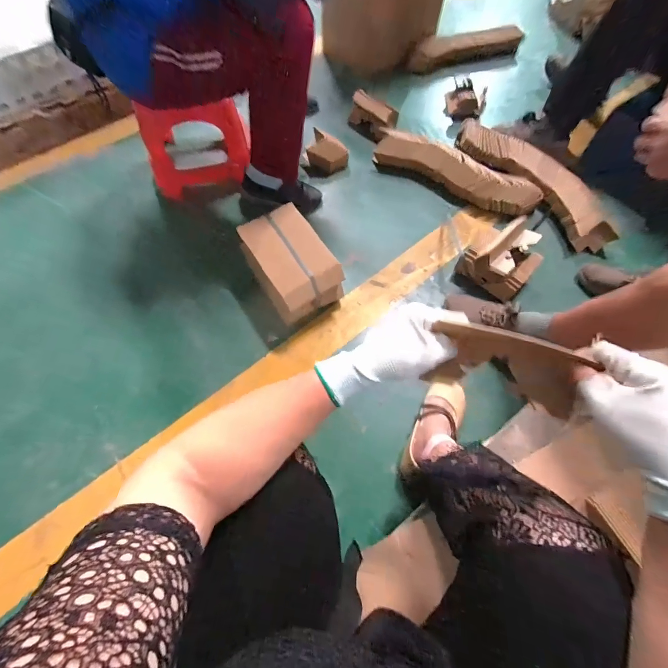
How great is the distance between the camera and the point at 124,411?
79.7 centimetres

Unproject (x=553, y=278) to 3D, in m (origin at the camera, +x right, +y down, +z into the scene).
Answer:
(0.679, -0.171, 1.042)

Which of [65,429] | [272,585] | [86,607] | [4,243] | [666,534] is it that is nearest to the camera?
[86,607]

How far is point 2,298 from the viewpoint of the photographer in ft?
3.33

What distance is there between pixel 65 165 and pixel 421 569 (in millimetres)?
1409

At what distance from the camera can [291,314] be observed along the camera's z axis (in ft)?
2.52

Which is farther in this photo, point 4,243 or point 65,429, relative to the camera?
point 4,243

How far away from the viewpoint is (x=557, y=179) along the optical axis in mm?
1051

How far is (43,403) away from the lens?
30.32 inches

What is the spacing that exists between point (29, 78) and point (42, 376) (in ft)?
3.11

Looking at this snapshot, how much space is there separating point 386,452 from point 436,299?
42.6 centimetres

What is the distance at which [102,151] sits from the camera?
1.05 m

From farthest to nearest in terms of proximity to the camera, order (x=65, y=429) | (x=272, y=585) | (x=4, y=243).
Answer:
(x=4, y=243), (x=65, y=429), (x=272, y=585)

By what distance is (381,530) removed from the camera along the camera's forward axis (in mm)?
673

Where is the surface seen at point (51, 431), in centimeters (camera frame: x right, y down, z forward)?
(-62.9, 21.6, 75.1)

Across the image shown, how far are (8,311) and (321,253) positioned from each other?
0.99 metres

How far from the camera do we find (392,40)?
121.1cm

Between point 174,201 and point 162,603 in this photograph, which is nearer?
point 162,603

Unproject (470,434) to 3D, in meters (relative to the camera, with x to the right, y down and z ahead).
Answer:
(0.308, 0.226, 0.759)

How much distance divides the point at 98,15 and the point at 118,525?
993 millimetres

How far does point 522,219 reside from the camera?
870 millimetres

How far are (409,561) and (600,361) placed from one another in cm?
40.2

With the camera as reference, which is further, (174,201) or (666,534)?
(174,201)
